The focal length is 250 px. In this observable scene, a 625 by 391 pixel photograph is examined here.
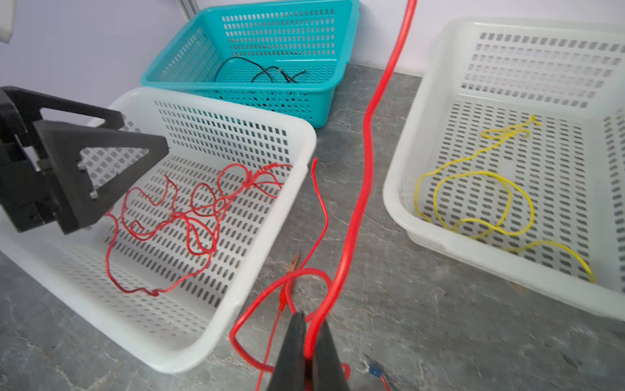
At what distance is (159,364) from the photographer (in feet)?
0.611

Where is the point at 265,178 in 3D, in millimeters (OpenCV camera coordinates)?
(-74, -26, 386)

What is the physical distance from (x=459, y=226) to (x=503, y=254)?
0.391 feet

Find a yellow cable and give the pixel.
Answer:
(483,196)

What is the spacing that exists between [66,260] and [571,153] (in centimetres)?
65.4

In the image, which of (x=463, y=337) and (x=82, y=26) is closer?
(x=463, y=337)

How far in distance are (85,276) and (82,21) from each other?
54.9 cm

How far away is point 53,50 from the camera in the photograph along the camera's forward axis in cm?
47.8

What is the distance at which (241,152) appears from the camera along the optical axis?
376mm

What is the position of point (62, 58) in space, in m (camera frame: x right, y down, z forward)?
(-0.528, -0.270, 0.493)

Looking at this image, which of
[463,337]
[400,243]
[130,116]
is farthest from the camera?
[130,116]

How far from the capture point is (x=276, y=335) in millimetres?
282

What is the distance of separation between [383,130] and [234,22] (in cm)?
40.1

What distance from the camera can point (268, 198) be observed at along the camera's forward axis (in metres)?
0.369

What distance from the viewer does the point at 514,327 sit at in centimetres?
25.9

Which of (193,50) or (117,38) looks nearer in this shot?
(193,50)

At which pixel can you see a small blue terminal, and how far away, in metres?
[374, 370], 0.254 metres

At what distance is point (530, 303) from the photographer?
26.8 centimetres

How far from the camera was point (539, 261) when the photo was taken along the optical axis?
0.917ft

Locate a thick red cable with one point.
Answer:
[360, 204]
